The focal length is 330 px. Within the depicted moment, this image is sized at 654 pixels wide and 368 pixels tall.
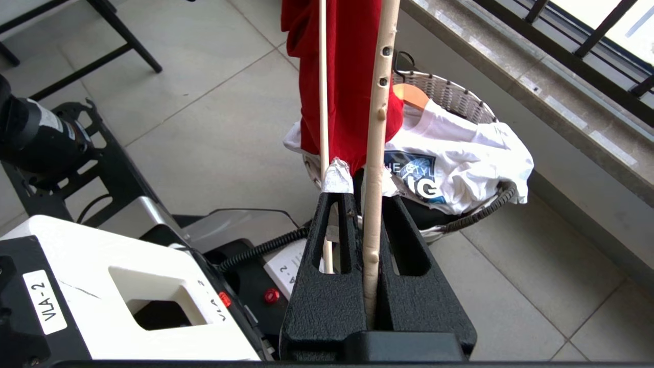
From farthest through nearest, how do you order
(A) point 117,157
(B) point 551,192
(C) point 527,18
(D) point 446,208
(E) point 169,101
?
(E) point 169,101, (B) point 551,192, (C) point 527,18, (D) point 446,208, (A) point 117,157

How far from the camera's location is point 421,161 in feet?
2.018

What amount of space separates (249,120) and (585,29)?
90.0 centimetres

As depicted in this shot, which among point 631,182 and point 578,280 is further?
point 578,280

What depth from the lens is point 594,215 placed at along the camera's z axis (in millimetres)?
803

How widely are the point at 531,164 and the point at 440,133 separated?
167mm

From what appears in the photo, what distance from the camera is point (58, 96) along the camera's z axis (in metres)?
1.161

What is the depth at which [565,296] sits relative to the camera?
32.62 inches

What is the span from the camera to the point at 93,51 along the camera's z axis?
4.045 ft

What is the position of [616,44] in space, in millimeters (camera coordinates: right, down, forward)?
(592, -288, 680)

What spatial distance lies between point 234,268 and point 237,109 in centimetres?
61.4

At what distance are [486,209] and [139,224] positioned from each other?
49.4 cm

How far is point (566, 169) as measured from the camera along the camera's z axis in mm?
784

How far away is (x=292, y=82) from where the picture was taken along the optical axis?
1.136 m

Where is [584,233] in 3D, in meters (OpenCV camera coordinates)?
(0.673, 0.130, 0.867)

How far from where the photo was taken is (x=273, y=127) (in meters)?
1.059

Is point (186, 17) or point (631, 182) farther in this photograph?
point (186, 17)

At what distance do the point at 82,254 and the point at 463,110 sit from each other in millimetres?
676

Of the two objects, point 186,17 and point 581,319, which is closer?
point 581,319

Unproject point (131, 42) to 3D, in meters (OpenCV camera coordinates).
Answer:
(-0.629, -0.450, 1.046)

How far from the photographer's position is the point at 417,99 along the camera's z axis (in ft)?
2.171

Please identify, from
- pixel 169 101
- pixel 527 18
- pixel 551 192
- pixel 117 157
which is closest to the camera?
pixel 117 157

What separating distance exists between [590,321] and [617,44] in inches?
25.17
